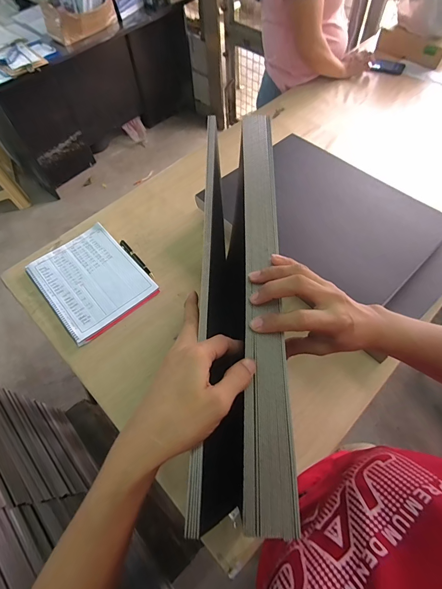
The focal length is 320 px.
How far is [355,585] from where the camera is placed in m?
0.21

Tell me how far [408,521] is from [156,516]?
1.25 m

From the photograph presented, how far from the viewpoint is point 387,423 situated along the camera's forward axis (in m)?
1.57

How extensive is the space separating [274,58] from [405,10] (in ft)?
2.07

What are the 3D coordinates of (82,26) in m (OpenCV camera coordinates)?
(-0.854, -1.650, 1.955)

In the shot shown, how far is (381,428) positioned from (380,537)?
158.3cm

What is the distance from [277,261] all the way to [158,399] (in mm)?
179

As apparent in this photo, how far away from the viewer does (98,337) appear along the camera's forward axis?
28.64 inches

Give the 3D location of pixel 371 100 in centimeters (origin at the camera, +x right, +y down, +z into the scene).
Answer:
(64.2, -82.6, 135.3)

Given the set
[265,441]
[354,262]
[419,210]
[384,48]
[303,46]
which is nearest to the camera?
[265,441]

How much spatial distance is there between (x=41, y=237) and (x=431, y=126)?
247.5 centimetres

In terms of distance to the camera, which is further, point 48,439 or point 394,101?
point 394,101

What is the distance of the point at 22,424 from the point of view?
1.01 metres

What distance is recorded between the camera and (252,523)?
22.1 centimetres

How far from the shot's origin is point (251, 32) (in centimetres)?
228.2

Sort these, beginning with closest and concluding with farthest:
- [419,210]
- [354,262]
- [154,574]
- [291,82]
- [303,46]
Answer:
[354,262] < [419,210] < [154,574] < [303,46] < [291,82]

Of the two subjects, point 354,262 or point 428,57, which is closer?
point 354,262

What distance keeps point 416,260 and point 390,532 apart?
0.68m

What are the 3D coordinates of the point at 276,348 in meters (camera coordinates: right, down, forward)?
(0.050, 0.048, 0.284)

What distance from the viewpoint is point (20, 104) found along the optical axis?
216.2cm

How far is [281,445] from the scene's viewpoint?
24.6 cm

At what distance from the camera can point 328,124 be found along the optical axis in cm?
118.9

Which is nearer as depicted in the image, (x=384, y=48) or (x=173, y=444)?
(x=173, y=444)
